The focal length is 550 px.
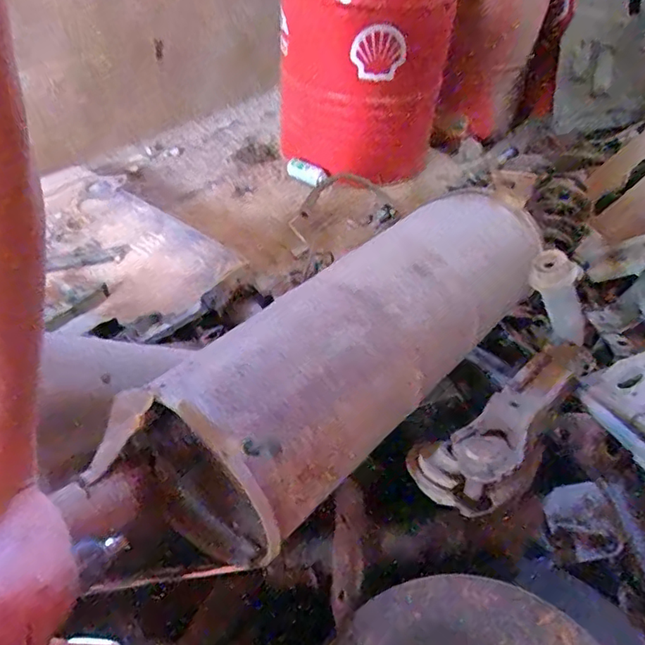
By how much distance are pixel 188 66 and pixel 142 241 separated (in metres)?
0.931

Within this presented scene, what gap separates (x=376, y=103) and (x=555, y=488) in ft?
5.198

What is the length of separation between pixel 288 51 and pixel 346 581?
185.0 cm

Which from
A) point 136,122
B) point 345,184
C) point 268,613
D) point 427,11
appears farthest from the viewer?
point 136,122

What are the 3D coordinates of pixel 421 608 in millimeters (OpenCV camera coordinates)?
(78, 226, 438)

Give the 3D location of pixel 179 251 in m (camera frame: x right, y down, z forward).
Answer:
(-0.393, -0.195, 1.528)

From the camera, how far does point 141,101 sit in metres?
2.087

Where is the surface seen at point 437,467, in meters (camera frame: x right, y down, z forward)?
(0.108, 0.136, 0.520)

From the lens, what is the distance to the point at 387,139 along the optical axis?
1920mm

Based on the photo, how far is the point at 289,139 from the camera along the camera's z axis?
6.964 ft

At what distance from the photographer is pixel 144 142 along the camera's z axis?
205.5 centimetres

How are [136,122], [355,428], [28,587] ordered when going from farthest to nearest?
1. [136,122]
2. [355,428]
3. [28,587]

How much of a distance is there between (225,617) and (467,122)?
2.290 m

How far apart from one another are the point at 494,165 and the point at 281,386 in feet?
6.072

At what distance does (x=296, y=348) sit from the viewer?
473 millimetres

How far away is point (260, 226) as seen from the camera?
5.789ft

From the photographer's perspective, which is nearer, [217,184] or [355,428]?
[355,428]

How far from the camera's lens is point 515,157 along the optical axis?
202.9cm

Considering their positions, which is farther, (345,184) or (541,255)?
(345,184)

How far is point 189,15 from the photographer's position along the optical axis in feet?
6.732

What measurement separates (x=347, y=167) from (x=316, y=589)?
5.373 feet

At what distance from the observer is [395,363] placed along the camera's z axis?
19.86 inches
